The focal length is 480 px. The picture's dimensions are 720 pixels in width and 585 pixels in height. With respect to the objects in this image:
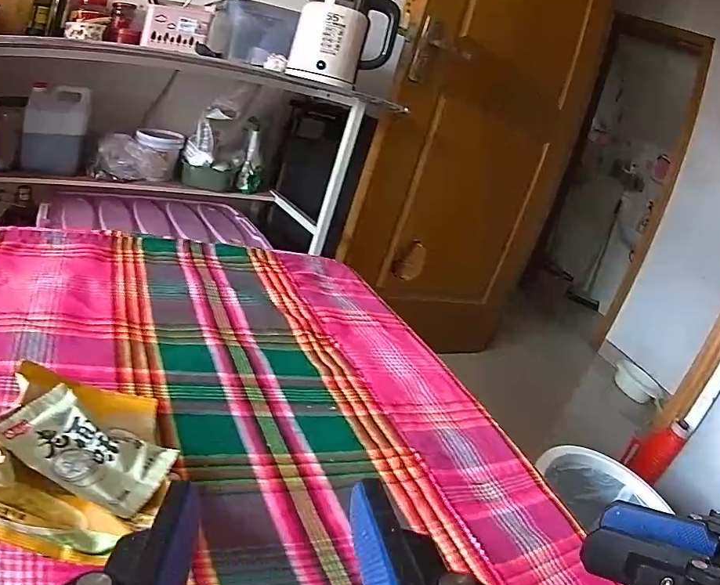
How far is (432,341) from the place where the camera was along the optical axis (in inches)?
63.95

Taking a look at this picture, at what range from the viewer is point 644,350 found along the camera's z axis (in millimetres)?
2279

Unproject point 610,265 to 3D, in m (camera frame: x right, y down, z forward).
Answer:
(2.028, -0.286, 3.517)

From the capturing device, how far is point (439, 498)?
26.5 cm

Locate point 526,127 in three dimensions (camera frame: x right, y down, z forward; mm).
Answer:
(526, -519, 1379)

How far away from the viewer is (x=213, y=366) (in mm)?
307

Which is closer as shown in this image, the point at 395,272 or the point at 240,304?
the point at 240,304

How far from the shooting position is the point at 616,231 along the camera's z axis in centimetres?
352.8

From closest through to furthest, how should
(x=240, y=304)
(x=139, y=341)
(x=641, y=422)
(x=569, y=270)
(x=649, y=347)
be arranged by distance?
(x=139, y=341) < (x=240, y=304) < (x=641, y=422) < (x=649, y=347) < (x=569, y=270)

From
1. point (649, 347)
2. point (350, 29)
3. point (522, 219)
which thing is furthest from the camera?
point (649, 347)

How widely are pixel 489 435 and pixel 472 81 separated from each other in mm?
1100

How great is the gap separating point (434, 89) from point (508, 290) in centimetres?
84.1

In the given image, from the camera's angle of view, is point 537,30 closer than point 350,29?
No

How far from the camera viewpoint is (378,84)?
3.774 ft

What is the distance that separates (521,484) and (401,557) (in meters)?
0.27

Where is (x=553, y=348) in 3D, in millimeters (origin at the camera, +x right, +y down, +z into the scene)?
(971, 246, 2259)

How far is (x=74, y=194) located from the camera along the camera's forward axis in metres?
1.04

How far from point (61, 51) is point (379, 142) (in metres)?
0.75

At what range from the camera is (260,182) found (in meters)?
1.31

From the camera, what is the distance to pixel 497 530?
256 mm

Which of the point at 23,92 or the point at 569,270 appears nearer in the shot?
the point at 23,92

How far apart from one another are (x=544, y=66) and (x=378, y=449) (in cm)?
141.5

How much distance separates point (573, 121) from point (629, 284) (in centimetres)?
128.7
